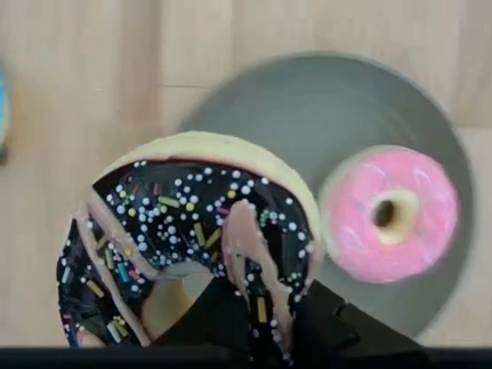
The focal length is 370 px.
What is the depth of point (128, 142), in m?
0.231
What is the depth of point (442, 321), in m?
0.256
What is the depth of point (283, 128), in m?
0.232
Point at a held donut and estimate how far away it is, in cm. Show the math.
Location: (180, 211)
Edge pixels: (74, 216), (305, 289)
Size in pixels = √((305 − 74)² + (289 − 216)²) = 242 px
Actual size ≈ 6.0 cm
Depth = focal length × actual size / size in pixels = 370 × 6.0 / 242 = 9.2 cm
